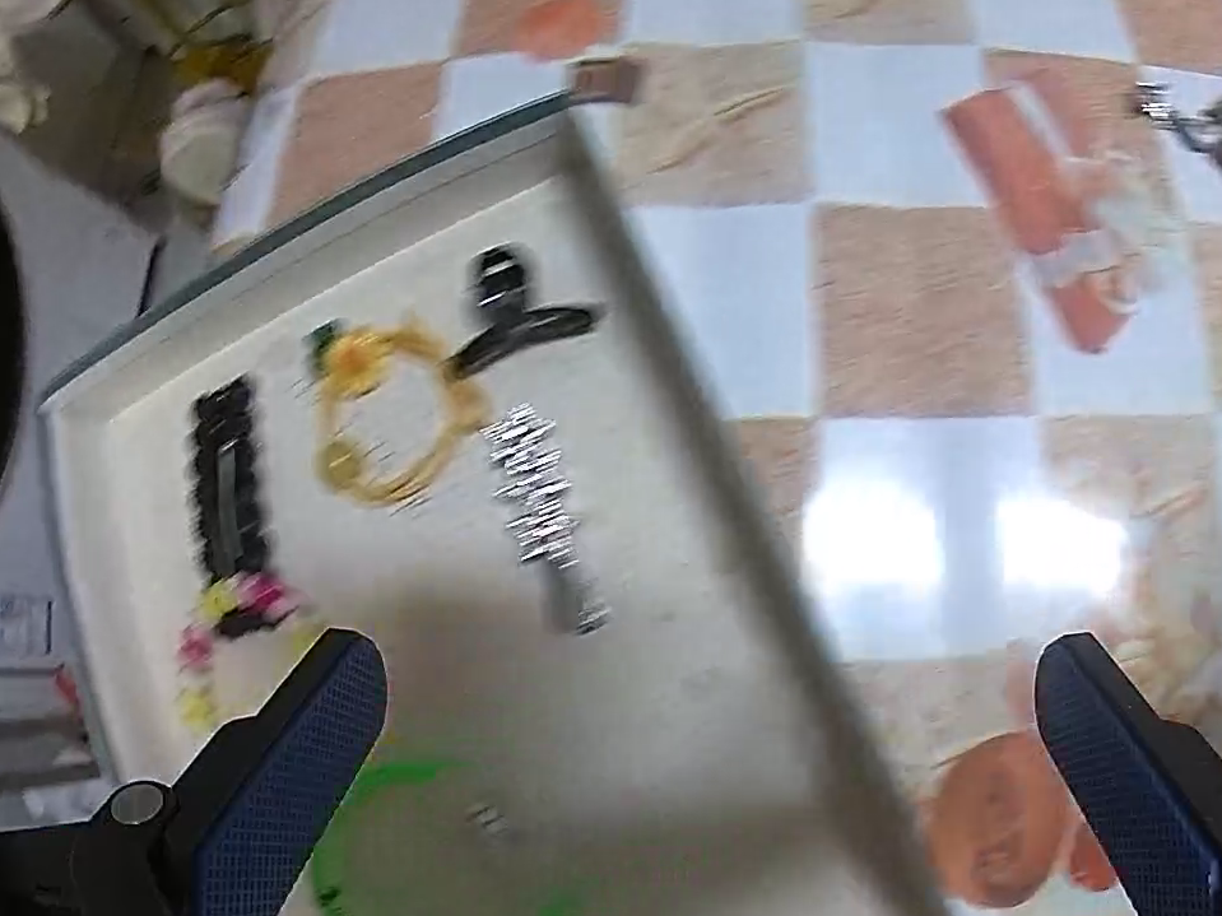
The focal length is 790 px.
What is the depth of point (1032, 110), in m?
0.237
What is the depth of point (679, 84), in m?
0.247
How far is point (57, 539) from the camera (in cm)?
18.7
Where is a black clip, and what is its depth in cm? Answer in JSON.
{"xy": [506, 315], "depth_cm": 20.8}
